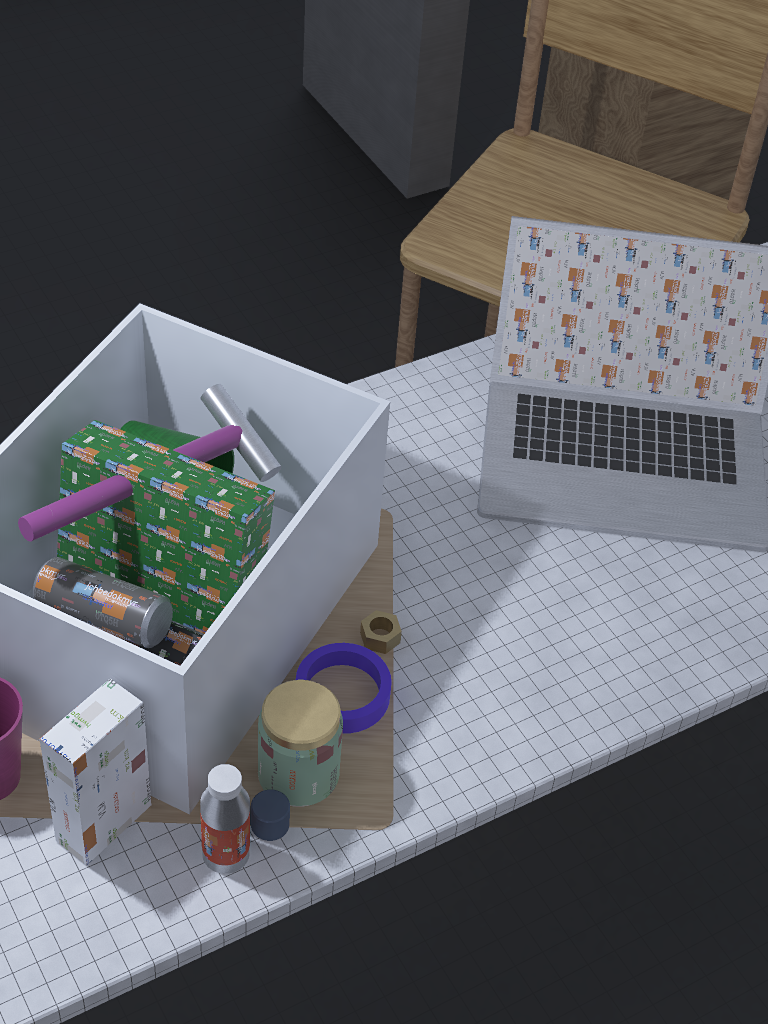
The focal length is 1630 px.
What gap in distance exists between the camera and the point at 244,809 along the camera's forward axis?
147.1cm

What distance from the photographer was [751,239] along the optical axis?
10.865ft

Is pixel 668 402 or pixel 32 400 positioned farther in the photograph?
pixel 32 400

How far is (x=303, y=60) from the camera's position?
3543 millimetres

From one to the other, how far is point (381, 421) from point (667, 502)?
1.330ft

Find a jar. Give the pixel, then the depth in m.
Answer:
(300, 741), 1.503 m

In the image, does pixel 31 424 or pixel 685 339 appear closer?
pixel 31 424

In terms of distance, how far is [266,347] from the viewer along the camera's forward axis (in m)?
2.996

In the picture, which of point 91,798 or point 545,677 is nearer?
point 91,798

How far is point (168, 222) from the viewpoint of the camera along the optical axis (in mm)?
3231

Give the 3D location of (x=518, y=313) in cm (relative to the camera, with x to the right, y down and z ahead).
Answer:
(16.2, -23.9, 196.5)

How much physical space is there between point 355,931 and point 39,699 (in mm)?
806

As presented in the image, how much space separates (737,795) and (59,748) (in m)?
1.281

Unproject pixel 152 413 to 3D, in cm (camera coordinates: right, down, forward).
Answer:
(-26.1, -11.1, 184.0)

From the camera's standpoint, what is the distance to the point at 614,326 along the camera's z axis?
6.440ft

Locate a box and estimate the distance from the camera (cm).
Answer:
[97, 770], 144.4 cm

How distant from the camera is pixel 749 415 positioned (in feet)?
6.524

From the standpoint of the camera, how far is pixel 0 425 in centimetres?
281.5

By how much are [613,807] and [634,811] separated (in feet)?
0.100
